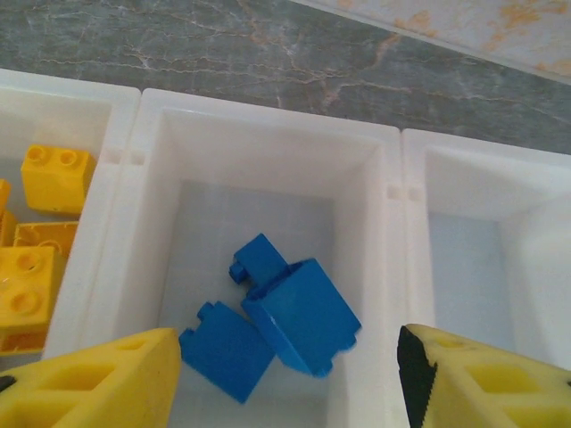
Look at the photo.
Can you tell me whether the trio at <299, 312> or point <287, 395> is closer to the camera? trio at <299, 312>
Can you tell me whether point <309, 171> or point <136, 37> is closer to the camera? point <309, 171>
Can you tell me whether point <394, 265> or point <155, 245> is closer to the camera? point <394, 265>
